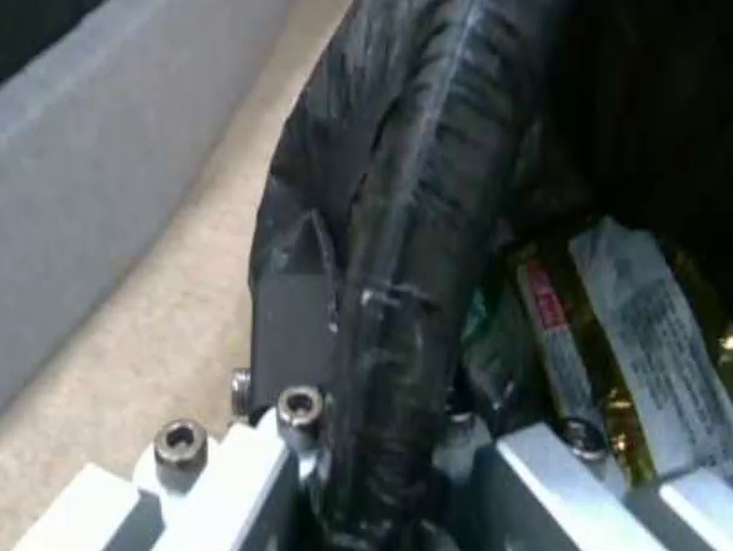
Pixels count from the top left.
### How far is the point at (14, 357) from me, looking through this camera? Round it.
Approximately 48 centimetres.

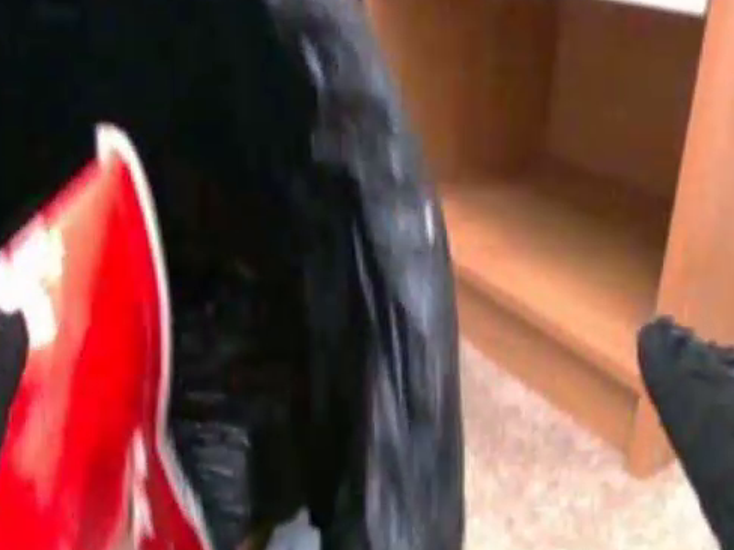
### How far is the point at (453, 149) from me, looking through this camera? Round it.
Approximately 93 centimetres.

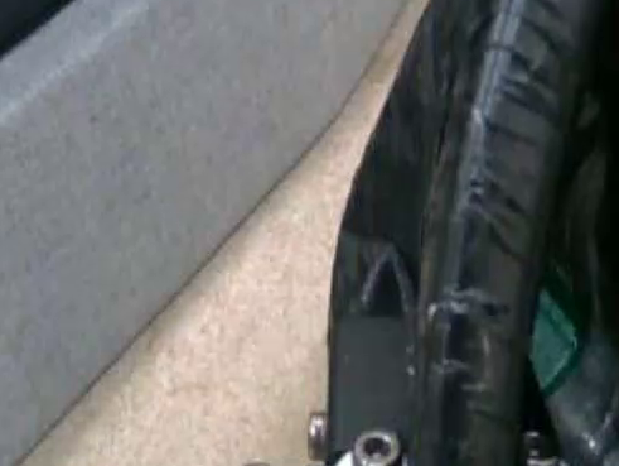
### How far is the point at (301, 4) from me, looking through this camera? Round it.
Approximately 54 centimetres.

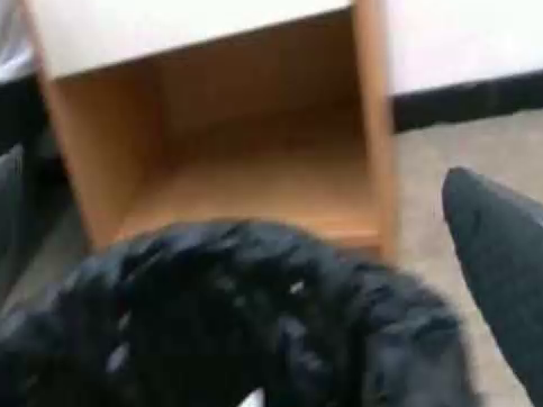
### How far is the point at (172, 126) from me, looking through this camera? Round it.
Approximately 98 centimetres.

